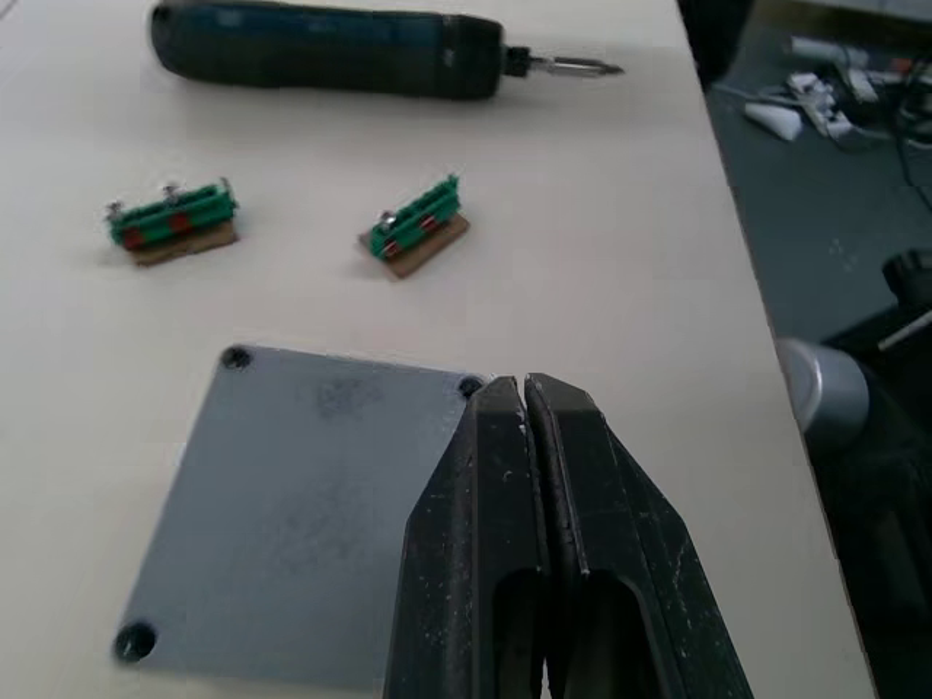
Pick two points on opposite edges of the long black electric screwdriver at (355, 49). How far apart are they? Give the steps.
Actual size ≈ 23.0 cm
Endpoints: (152, 37), (616, 66)
Size in the image = √((616 - 152)² + (66 - 37)²) = 465 px
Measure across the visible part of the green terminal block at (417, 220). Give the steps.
Actual size ≈ 1.4 cm
Endpoints: (408, 204), (426, 236)
Size in the image = √((426 - 408)² + (236 - 204)²) = 37 px
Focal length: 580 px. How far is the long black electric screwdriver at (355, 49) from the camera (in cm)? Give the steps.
Distance from the camera = focal length × actual size / size in the image = 580 × 23.0 / 465 = 28.7 cm
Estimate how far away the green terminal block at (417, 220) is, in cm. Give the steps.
Distance from the camera = focal length × actual size / size in the image = 580 × 1.4 / 37 = 21.9 cm
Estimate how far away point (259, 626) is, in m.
0.11
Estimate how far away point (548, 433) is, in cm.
7.4
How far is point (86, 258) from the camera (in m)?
0.22
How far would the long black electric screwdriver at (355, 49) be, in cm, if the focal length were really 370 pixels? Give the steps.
Distance from the camera = focal length × actual size / size in the image = 370 × 23.0 / 465 = 18.3 cm
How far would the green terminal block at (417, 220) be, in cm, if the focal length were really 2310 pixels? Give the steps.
Distance from the camera = focal length × actual size / size in the image = 2310 × 1.4 / 37 = 87.4 cm
